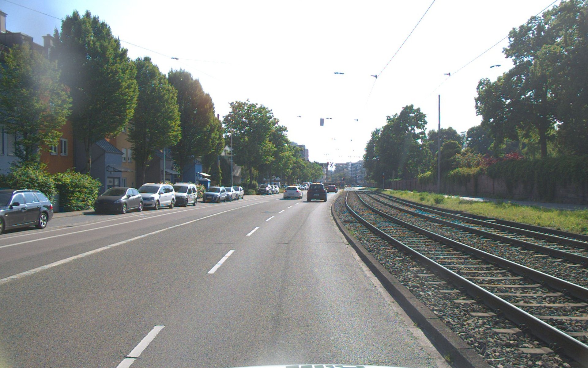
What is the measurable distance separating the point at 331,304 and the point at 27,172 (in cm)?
2419

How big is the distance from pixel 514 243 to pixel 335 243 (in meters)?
4.54

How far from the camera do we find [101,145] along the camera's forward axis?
39.1m

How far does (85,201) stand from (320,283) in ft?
88.4

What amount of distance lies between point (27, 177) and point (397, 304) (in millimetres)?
23794

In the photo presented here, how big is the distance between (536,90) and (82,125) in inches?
1400

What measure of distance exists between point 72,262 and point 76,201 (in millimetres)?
21879

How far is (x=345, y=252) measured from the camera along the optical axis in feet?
36.4

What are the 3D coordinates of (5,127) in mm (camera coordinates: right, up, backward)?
(-17663, 3101, -29826)

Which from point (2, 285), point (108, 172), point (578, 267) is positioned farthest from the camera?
point (108, 172)

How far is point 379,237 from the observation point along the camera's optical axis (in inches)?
571

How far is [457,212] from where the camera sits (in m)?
25.6

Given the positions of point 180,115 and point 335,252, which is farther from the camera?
point 180,115

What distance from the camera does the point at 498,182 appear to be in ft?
137

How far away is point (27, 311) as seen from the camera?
584 cm

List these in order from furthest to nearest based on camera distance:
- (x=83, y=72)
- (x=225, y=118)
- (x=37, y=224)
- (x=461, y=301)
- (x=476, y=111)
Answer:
(x=225, y=118)
(x=476, y=111)
(x=83, y=72)
(x=37, y=224)
(x=461, y=301)

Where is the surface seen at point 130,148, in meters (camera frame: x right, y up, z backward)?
(-16.50, 3.04, -48.41)

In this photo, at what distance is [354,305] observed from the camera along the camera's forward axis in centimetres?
635

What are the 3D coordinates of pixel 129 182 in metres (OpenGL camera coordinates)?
(-16.53, -0.11, -48.14)

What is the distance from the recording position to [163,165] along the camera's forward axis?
148 feet

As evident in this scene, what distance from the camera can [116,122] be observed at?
34.0m

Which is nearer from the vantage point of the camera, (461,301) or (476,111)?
(461,301)

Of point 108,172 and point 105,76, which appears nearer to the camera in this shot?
point 105,76
